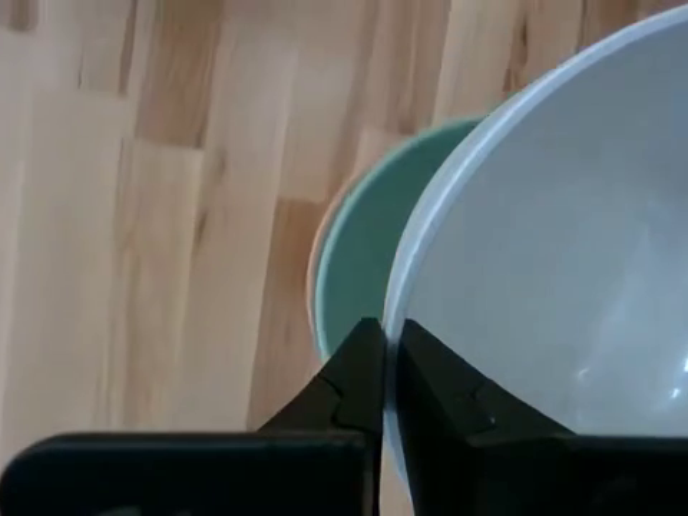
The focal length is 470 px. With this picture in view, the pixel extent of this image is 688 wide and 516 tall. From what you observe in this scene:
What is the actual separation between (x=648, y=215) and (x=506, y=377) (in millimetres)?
60

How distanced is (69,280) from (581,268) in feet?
0.850

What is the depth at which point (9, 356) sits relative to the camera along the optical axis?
0.261 meters

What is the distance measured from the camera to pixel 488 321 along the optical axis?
0.126 m

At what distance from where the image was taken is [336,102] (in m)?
0.282

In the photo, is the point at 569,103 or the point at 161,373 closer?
the point at 569,103

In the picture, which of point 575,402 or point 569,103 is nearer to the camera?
point 569,103

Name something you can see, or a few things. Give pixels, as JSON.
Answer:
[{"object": "mint green bowl", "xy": [357, 245]}]

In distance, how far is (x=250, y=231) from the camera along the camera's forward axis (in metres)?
0.280

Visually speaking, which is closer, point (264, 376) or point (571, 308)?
point (571, 308)

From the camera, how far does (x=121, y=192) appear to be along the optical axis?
26.4 centimetres

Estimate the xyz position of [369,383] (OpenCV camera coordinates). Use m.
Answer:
(0.004, 0.020, 0.073)

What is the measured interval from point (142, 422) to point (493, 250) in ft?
0.813

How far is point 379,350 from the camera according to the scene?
0.284ft

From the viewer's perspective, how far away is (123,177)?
0.263m

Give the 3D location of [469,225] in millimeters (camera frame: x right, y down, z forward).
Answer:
(31, -8, 113)

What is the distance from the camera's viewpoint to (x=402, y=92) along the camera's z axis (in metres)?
0.289

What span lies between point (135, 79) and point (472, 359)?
0.780 feet
